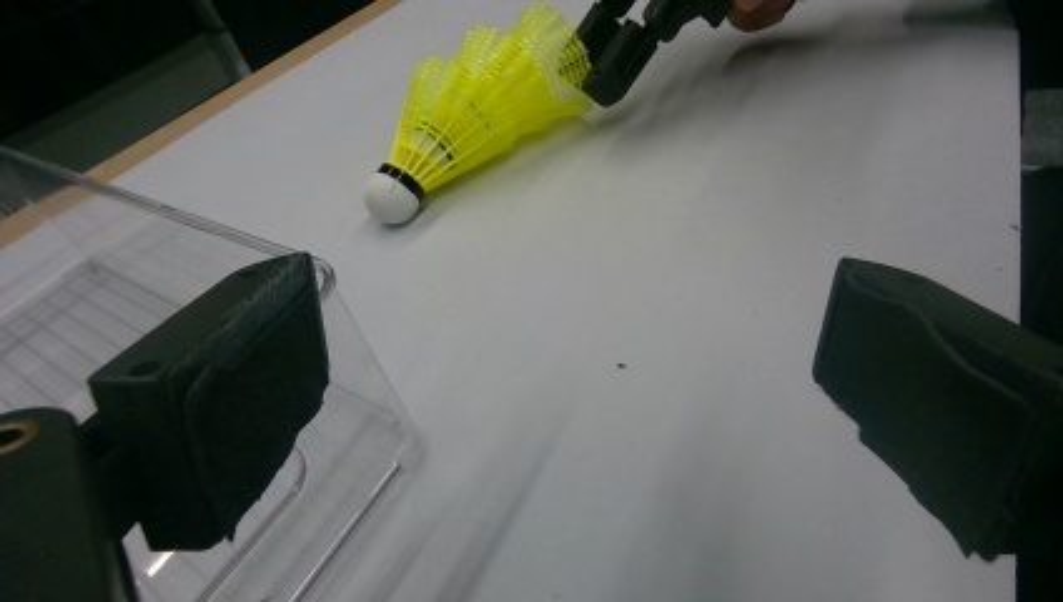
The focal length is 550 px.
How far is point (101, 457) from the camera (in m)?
0.062
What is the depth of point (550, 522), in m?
0.162
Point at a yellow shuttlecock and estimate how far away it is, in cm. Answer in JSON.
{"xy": [490, 96], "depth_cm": 27.4}
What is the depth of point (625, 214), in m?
0.256
